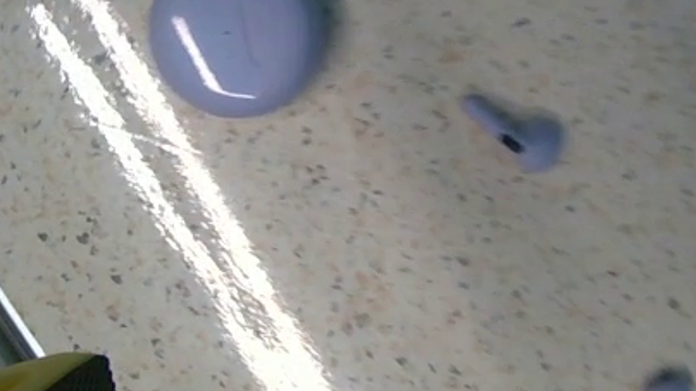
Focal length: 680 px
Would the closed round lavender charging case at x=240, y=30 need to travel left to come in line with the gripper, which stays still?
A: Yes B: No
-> B
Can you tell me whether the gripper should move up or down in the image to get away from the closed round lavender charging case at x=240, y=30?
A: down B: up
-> A
